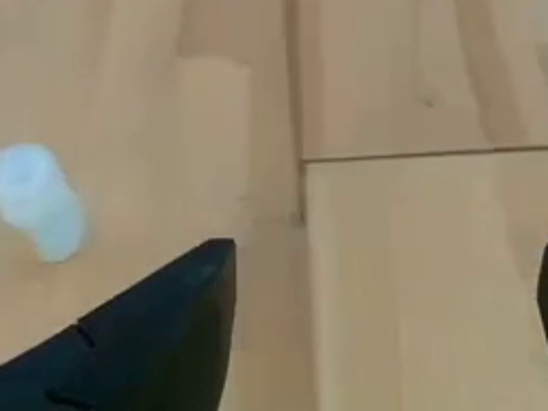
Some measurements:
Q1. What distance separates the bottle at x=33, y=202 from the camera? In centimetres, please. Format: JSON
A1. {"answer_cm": 32.7}

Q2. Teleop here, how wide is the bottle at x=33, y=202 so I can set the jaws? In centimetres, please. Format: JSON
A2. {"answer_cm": 3.3}

